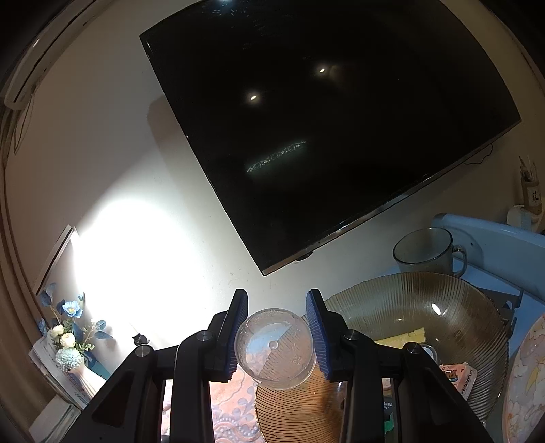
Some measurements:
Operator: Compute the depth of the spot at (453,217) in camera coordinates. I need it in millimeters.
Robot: It's 270 millimeters away.
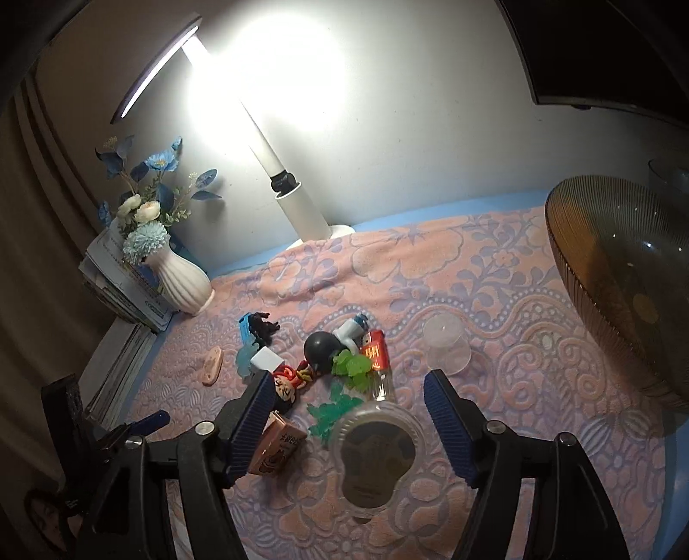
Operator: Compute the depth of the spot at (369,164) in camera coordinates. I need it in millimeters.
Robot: It's 366 millimeters away.
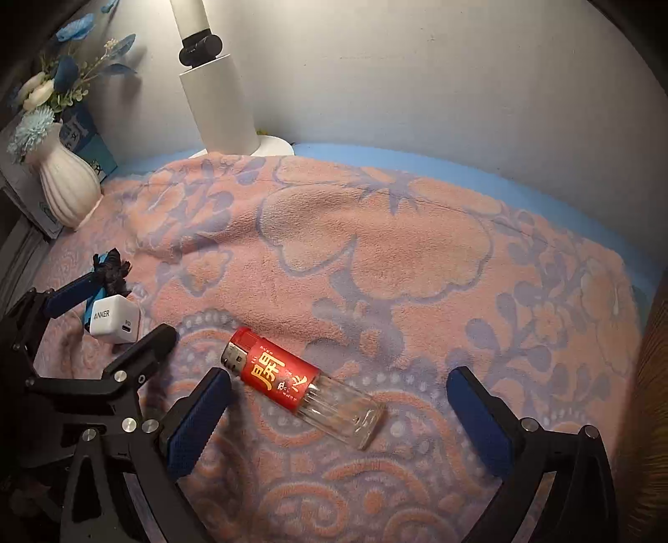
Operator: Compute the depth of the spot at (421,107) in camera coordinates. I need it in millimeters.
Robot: It's 173 millimeters away.
